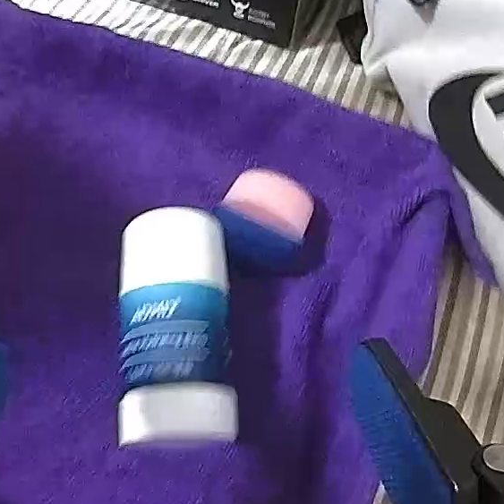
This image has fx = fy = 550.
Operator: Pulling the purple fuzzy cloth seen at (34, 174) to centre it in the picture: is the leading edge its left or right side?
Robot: right
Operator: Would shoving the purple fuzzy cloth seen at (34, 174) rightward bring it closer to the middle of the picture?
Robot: yes
